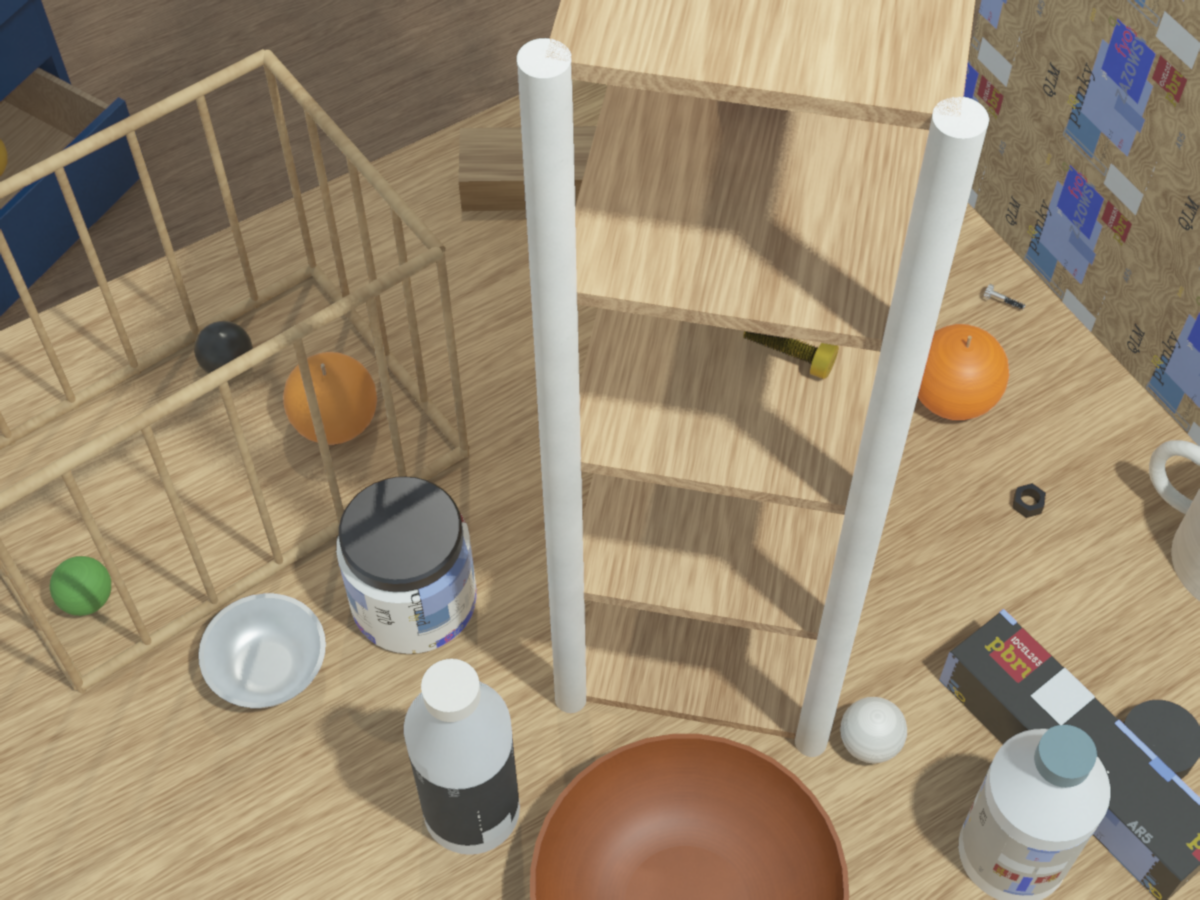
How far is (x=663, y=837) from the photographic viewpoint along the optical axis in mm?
1074

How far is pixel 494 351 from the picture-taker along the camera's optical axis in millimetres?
1269

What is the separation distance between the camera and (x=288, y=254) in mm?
1315

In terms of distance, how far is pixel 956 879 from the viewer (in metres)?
1.064

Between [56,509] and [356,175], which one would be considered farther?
[56,509]

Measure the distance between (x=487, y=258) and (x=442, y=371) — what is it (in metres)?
0.104

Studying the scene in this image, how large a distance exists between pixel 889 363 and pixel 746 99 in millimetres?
153

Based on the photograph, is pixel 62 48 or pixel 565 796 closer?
pixel 565 796

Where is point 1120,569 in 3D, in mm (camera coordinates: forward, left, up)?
(1174, -338, -78)

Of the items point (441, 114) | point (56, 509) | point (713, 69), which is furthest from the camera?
point (441, 114)

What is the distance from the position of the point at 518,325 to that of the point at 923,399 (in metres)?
0.288

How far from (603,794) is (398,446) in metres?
0.260

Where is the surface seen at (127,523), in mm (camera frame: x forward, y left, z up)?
(1195, 313, -49)

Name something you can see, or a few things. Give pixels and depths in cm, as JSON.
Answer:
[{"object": "bowl", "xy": [262, 650], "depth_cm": 114.1}, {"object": "ball", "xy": [220, 345], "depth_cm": 122.6}]

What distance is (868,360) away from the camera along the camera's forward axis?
3.012ft

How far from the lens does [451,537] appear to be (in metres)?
1.080

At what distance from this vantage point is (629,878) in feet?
3.480

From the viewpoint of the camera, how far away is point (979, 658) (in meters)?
1.093
